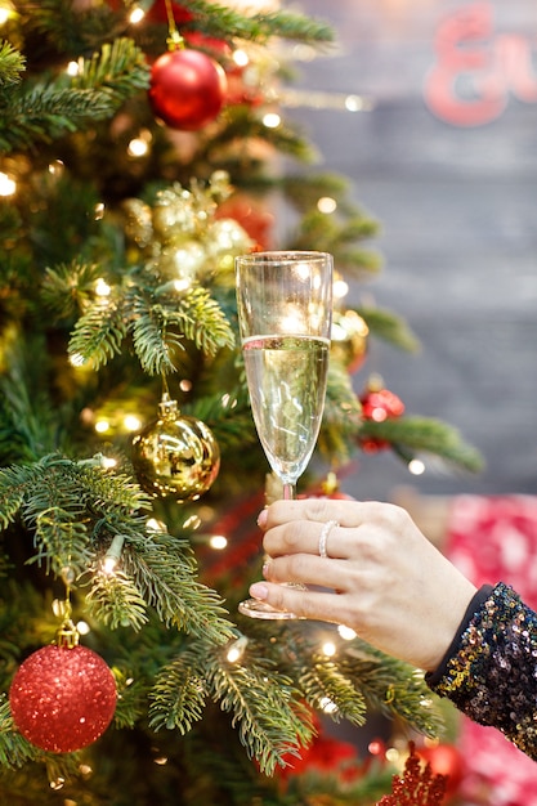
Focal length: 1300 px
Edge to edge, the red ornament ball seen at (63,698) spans 6.5 cm.
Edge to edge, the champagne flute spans 5.0 cm.
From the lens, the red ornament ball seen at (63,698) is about 75.7 cm away.
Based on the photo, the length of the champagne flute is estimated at 23.1 cm.
